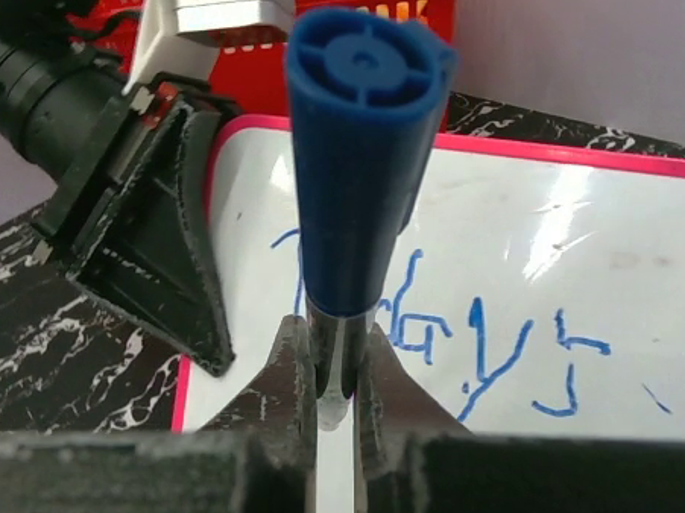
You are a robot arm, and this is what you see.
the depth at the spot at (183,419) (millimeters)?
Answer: 288
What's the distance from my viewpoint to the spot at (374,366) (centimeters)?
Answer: 11.1
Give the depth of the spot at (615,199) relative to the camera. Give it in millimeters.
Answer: 204
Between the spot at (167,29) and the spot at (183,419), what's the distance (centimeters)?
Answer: 17.7
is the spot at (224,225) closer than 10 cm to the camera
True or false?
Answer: false
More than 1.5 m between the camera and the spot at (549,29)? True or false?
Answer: false
